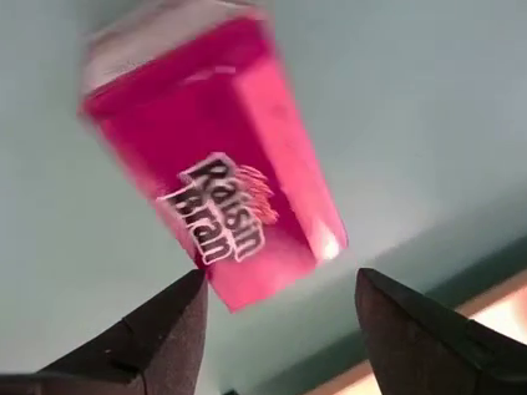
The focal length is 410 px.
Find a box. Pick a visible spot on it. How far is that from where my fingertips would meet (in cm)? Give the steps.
Where the fingertips would meet: pixel (293, 289), depth ≈ 10.9 cm
Box: pixel (189, 110), depth ≈ 8.5 cm
Forward = object depth - fingertip depth = 8.5 - 10.9 = -2.4 cm
Right of the fingertips ≈ -2.4 cm
Down from the fingertips ≈ -4.2 cm
Straight-line distance = sqrt(forward^2 + right^2 + down^2) = sqrt((-2.4)^2 + (-2.4)^2 + (-4.2)^2) = 5.4 cm
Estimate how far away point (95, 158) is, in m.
0.203
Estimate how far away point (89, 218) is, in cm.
21.7
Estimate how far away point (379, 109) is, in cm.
23.6
